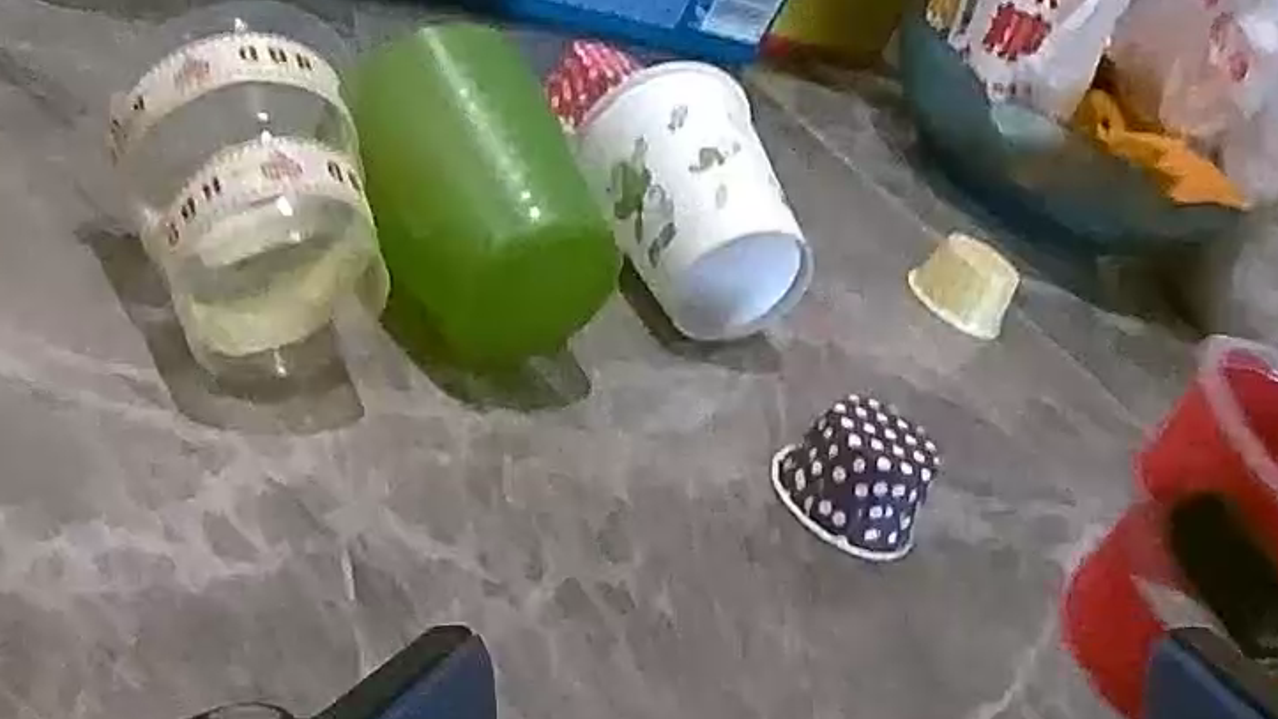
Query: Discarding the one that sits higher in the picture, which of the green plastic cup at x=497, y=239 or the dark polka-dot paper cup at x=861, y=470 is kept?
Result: the dark polka-dot paper cup
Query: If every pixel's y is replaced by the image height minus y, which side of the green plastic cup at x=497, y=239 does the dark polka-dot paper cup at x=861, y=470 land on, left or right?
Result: right
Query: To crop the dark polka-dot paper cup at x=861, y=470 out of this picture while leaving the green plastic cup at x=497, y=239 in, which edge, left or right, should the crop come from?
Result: right
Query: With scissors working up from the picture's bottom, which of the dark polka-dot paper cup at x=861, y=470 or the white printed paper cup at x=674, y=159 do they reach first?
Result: the dark polka-dot paper cup
